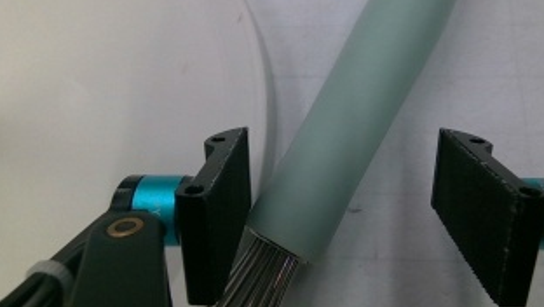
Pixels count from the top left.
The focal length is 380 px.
Q1. How far into the scene is the spot at 149,27, counting from the camera, in cm? Number only.
A1. 12.9

Q2. i need the depth for the spot at 412,131
Measure in cm. Number only.
A2. 11.7

Q3. Does the camera see the spot at 75,42 from a shorter distance than the spot at 346,119? (Y/N)
A3. N

Q4. How far away does the spot at 494,88 sit from the point where this was shot, in cm? Number only.
A4. 11.6

Q5. Any idea how far the spot at 346,119 is from the spot at 75,42, in cm? Number only.
A5. 9.5

